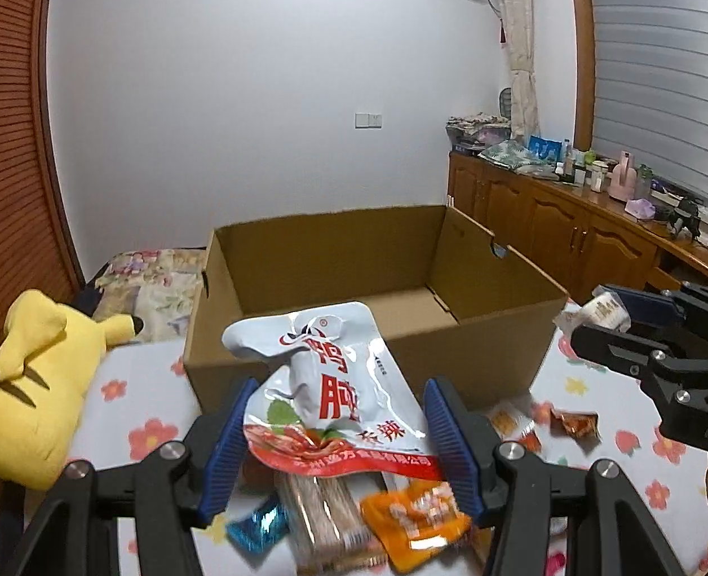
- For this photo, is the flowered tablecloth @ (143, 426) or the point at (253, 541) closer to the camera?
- Between the flowered tablecloth @ (143, 426) and the point at (253, 541), the one more in the foreground is the point at (253, 541).
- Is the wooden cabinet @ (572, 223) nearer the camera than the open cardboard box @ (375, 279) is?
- no
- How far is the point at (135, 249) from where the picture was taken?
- Measured from the camera, the point at (135, 249) is 186.3 centimetres away.
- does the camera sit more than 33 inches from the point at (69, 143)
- yes
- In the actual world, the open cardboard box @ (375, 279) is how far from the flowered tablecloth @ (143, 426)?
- Between the open cardboard box @ (375, 279) and the flowered tablecloth @ (143, 426), the distance is 33.9 centimetres.
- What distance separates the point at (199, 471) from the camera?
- The point at (199, 471) appears at a camera distance of 6.7 centimetres.
